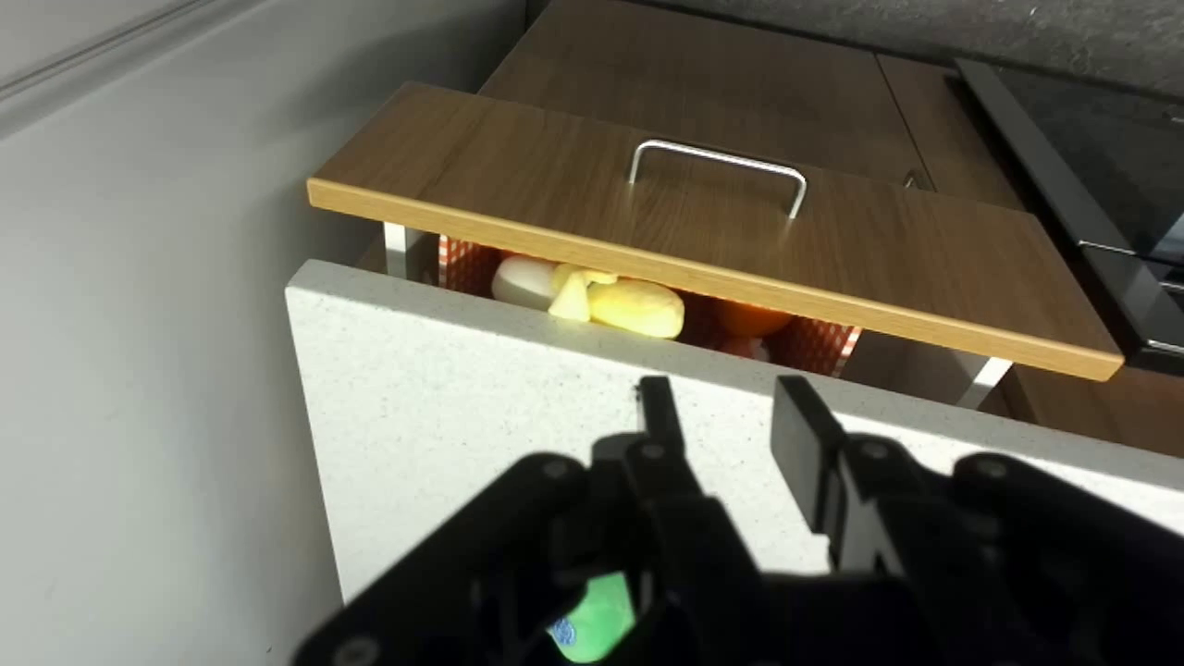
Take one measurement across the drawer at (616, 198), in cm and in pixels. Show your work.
True span ~ 44.1 cm
Edge pixels: (351, 141), (1086, 301)
Span in the image = sqrt((1086 - 351)**2 + (301 - 141)**2) = 752 px
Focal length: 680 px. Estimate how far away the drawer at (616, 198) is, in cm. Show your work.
Depth = focal length * true span / span in the image = 680 * 44.1 / 752 = 39.9 cm
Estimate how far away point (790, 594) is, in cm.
8.8
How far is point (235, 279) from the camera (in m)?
0.472
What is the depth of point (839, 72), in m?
0.836
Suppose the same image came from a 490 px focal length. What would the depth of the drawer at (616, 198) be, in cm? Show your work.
Depth = focal length * true span / span in the image = 490 * 44.1 / 752 = 28.7 cm
